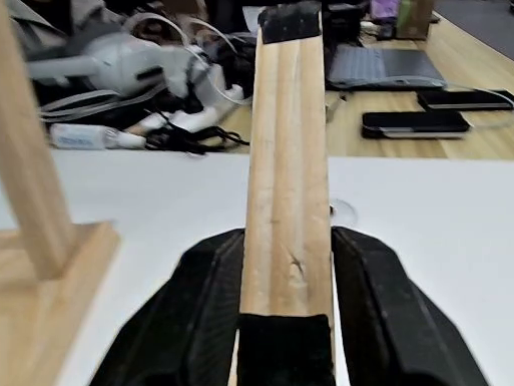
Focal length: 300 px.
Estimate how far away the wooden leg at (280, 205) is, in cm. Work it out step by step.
Actual size: about 2.9 cm
Edge pixels: (247, 205), (329, 205)
Size in pixels = 329 - 247 = 82 px
Depth = focal length * actual size / size in pixels = 300 * 2.9 / 82 = 10.6 cm
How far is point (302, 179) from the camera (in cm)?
11.1
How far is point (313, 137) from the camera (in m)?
0.12
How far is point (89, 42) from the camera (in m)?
0.53
